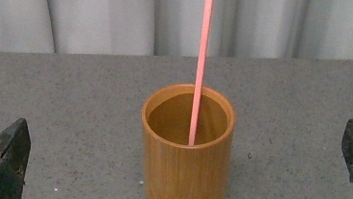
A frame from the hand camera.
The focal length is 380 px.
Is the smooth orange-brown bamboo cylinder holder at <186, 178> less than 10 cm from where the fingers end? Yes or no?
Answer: No
